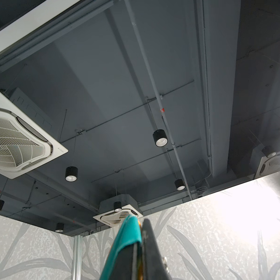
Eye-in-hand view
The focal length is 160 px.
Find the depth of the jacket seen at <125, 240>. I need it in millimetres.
Approximately 74 millimetres
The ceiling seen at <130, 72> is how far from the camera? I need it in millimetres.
Approximately 2356 millimetres
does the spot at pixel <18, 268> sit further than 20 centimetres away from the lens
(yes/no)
Yes
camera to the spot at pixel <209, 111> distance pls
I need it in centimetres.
Approximately 251.3 centimetres
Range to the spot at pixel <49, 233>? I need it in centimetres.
Approximately 68.5 centimetres
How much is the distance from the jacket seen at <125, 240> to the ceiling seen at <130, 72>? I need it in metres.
Approximately 2.491 metres
